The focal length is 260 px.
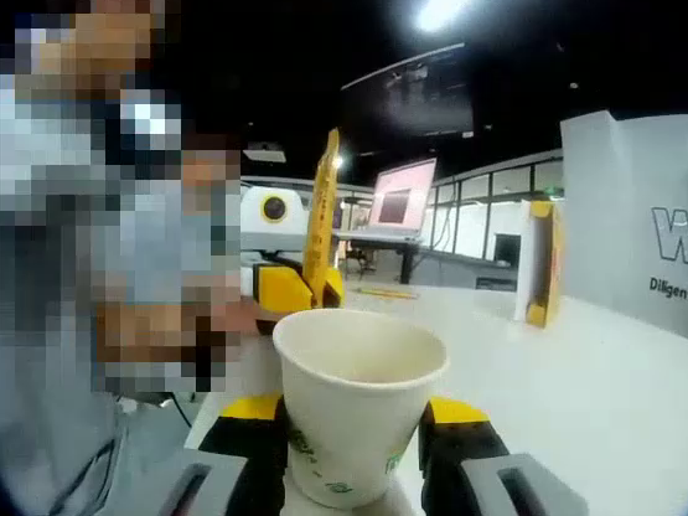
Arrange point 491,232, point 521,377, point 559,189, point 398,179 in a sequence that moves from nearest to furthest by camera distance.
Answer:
point 521,377 → point 398,179 → point 559,189 → point 491,232

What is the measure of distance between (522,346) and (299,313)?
0.345 meters

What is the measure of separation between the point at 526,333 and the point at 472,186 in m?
4.578

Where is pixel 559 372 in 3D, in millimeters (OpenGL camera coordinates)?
(250, -130, -204)

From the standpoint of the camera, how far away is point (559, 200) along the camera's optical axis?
2.488m

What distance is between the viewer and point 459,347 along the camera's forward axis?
29.0 centimetres

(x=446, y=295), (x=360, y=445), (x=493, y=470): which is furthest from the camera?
(x=446, y=295)

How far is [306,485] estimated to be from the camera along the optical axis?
0.081m

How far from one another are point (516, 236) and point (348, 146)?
3155mm

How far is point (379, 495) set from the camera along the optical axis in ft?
0.268

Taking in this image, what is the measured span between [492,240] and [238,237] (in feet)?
14.034

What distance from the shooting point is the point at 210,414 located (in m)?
0.134

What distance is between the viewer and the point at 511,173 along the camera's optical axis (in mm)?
3358

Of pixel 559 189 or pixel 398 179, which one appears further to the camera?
pixel 559 189

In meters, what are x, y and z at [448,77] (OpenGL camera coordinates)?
(0.302, 0.549, -0.601)

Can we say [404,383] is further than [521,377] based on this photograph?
No

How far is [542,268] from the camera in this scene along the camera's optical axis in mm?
403

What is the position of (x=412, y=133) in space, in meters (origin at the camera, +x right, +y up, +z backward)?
(0.206, 0.389, -0.726)

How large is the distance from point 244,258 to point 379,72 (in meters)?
0.935

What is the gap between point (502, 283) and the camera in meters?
2.073

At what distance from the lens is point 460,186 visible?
446.7 centimetres

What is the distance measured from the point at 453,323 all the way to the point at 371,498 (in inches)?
14.11

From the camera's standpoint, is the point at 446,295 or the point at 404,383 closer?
the point at 404,383
